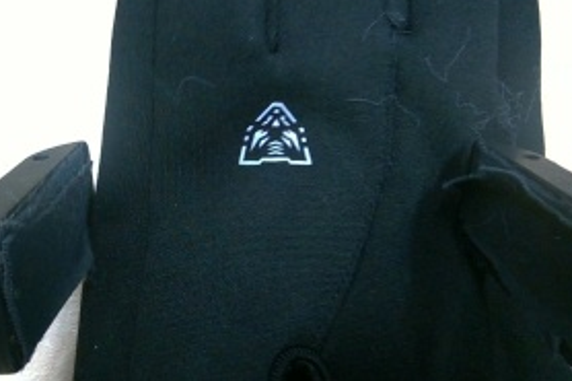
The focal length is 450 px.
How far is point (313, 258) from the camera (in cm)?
9.3
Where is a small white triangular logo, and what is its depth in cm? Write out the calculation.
Pixel: (274, 136)
Endpoints: (244, 134), (304, 132)
Apparent size = sqrt((304 - 244)^2 + (134 - 132)^2) = 60 px
Real size ≈ 1.4 cm
Depth = focal length * real size / apparent size = 450 * 1.4 / 60 = 10.5 cm
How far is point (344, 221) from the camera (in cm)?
9.6
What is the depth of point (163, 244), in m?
0.09
